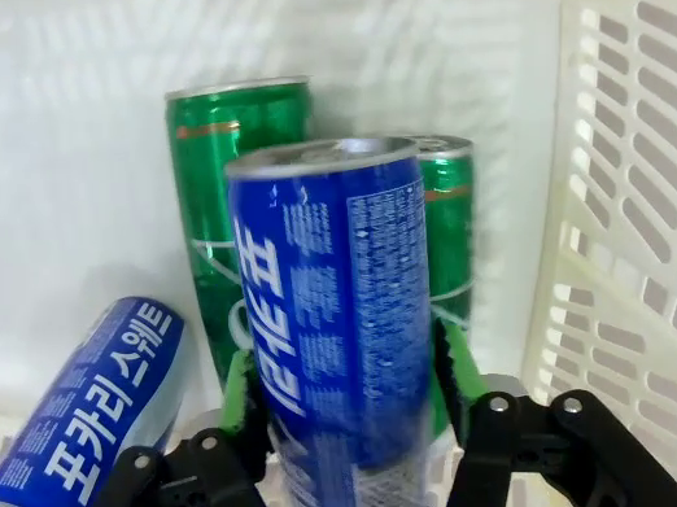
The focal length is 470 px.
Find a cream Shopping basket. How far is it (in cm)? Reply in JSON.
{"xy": [649, 209], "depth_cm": 13.9}
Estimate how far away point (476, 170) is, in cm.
19.6
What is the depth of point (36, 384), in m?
0.210
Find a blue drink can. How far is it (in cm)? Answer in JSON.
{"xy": [332, 326], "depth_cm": 10.5}
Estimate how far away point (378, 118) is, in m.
0.184
